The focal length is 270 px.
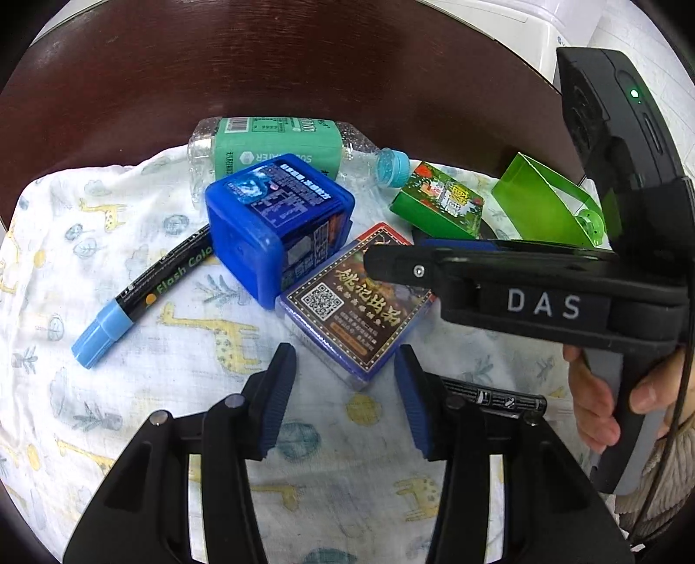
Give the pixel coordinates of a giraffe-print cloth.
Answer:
[130,412]

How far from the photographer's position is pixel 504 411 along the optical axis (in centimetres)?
11.6

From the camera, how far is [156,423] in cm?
5.9

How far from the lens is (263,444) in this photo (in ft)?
0.217

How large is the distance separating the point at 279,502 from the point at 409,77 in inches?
10.58

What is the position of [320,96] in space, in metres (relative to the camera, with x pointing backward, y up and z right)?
(-0.153, 0.132, -0.020)

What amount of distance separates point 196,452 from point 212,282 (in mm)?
91

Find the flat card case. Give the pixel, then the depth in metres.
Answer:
(356, 304), 0.127 metres

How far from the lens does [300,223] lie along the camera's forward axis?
100 mm

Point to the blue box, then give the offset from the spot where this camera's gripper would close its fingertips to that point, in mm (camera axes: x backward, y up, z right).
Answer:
[278, 226], offset (34, 56, -26)

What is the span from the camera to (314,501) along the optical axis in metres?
0.084

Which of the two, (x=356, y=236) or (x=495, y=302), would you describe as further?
(x=356, y=236)

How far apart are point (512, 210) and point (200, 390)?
0.325m

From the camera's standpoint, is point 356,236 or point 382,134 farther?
point 382,134

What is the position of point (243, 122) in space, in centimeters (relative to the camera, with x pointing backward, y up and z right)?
(-12.7, 9.5, -6.2)

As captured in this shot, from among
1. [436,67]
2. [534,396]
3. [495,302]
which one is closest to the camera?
[495,302]

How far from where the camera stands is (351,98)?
0.161 meters

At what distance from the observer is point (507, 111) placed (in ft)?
0.626

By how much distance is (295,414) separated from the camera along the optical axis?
106 millimetres

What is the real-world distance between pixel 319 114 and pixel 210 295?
0.145 m
